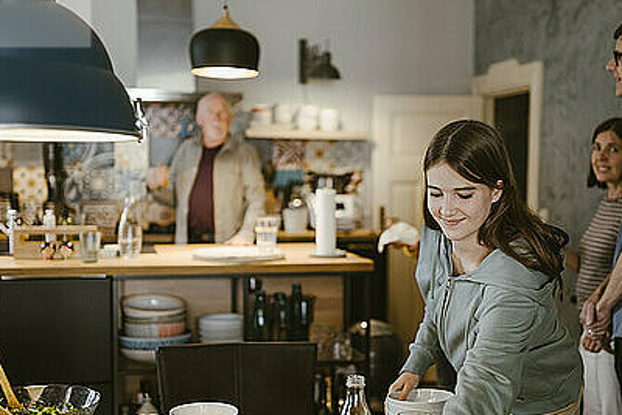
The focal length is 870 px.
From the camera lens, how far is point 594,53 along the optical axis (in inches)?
193

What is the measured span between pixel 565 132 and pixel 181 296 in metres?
2.60

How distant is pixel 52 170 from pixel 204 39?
2.69m

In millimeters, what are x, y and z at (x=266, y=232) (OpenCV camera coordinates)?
(-208, 117, 4111)

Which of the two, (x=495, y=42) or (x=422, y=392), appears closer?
(x=422, y=392)

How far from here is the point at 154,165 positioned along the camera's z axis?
21.6ft

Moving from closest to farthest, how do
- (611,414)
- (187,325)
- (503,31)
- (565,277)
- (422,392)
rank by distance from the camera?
(422,392) < (611,414) < (187,325) < (565,277) < (503,31)

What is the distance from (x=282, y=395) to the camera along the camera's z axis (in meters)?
2.49

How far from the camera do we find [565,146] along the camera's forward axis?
207 inches

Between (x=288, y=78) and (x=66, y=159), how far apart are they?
1769 mm

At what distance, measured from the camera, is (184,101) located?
6230 mm

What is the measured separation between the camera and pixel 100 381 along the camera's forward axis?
3.74 m

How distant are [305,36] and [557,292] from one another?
5.03 m

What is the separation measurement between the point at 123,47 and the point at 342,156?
1.83 m

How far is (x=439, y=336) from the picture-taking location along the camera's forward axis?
2249 mm

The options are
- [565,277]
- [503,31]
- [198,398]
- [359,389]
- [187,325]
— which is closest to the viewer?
[359,389]

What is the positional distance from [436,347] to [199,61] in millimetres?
2303

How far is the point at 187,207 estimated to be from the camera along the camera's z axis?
6.18 meters

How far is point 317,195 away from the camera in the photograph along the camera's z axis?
4096 millimetres

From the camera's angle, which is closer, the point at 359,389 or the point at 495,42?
the point at 359,389

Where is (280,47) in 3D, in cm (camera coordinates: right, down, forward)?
(-23, -122, 672)

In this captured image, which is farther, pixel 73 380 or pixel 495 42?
pixel 495 42

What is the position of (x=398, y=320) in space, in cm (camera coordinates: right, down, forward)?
(62, 80, 613)
